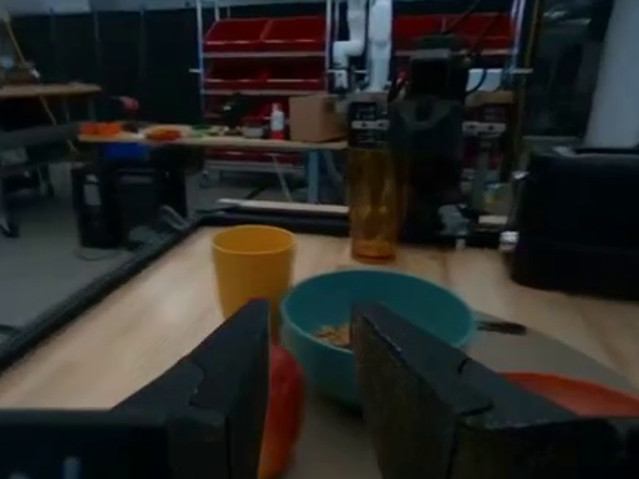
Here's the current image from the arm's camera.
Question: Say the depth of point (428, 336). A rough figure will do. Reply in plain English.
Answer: In this image, the depth of point (428, 336) is roughly 9 centimetres.

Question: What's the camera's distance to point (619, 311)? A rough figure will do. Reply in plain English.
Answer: The depth of point (619, 311) is 56 centimetres.

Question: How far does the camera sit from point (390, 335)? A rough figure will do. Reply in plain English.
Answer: The distance between the lens and point (390, 335) is 9 centimetres.

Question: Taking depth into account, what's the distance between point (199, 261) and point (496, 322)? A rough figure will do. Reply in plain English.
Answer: Going straight from point (199, 261) to point (496, 322) covers 38 centimetres.

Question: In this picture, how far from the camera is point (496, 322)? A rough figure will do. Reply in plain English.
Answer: From the viewpoint of this photo, point (496, 322) is 52 centimetres away.

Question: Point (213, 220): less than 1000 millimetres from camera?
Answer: Yes

